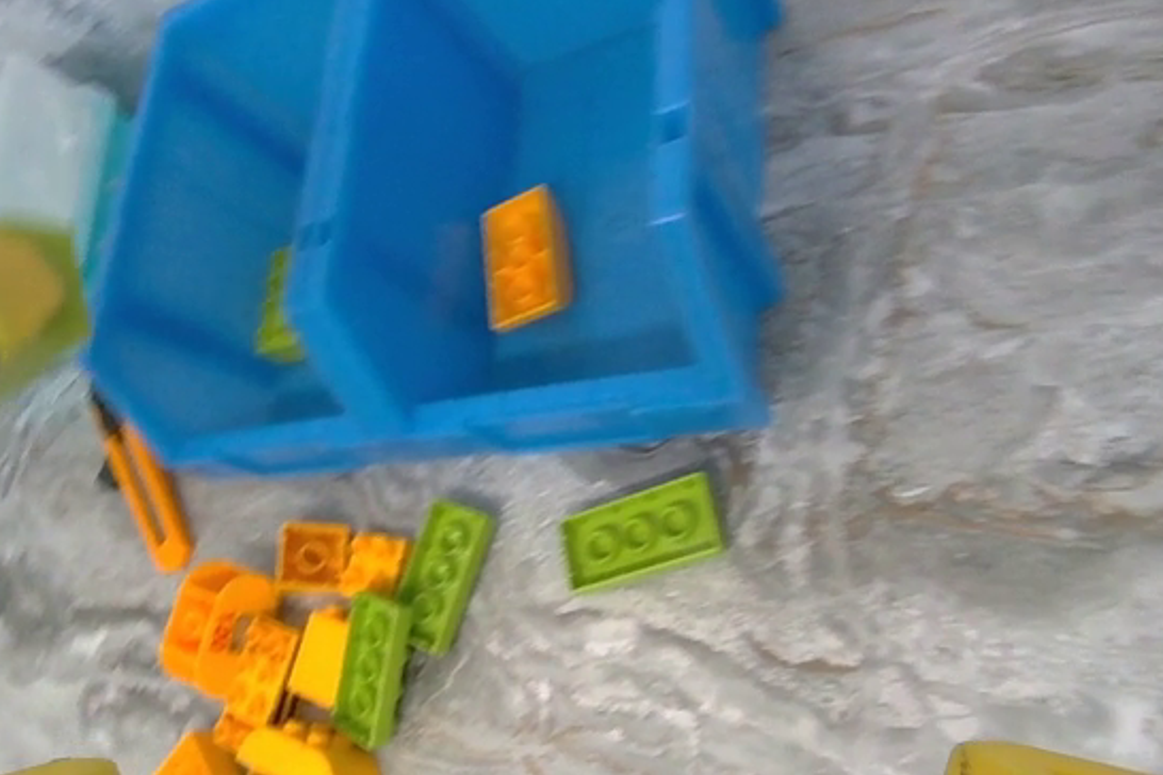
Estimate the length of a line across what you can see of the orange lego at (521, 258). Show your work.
Real size: about 3.7 cm
Opposite edges: (487, 261), (568, 254)
Size in the image = sqrt((568 - 487)^2 + (261 - 254)^2) = 81 px
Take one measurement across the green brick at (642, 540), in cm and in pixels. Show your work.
Real size: about 3.3 cm
Opposite edges: (629, 497), (652, 574)
Size in the image = sqrt((652 - 629)^2 + (574 - 497)^2) = 80 px
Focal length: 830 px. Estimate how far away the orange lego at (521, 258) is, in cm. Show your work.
Depth = focal length * real size / size in the image = 830 * 3.7 / 81 = 37.9 cm
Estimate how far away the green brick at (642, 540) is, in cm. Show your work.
Depth = focal length * real size / size in the image = 830 * 3.3 / 80 = 34.2 cm
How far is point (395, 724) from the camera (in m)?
0.377
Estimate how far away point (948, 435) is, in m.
0.287
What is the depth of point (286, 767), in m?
0.362
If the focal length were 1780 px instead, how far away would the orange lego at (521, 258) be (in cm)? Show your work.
Depth = focal length * real size / size in the image = 1780 * 3.7 / 81 = 81.3 cm
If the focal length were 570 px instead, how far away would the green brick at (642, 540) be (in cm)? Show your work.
Depth = focal length * real size / size in the image = 570 * 3.3 / 80 = 23.5 cm
